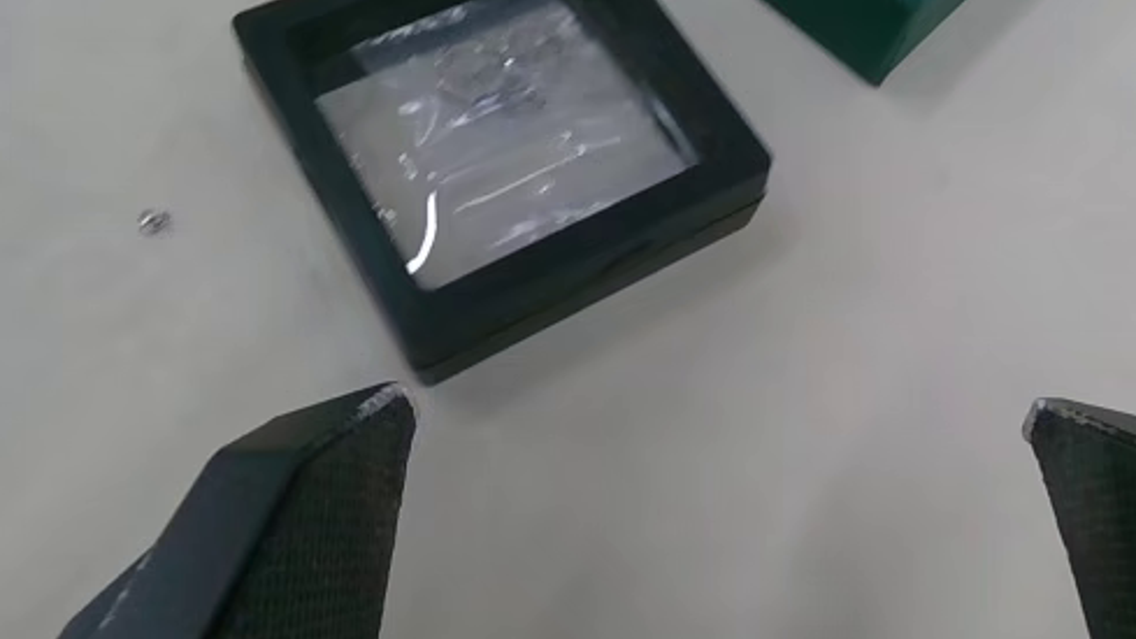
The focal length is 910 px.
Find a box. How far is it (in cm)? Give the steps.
Position in the image: (514, 142)
Edge pixels: (323, 206), (673, 27)
Apparent size = √((673 − 323)² + (206 − 27)²) = 393 px
True size ≈ 6.7 cm
Distance from the camera = focal length × true size / apparent size = 910 × 6.7 / 393 = 15.5 cm
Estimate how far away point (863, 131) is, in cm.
17.3
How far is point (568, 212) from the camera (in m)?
0.155
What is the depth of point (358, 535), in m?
0.085
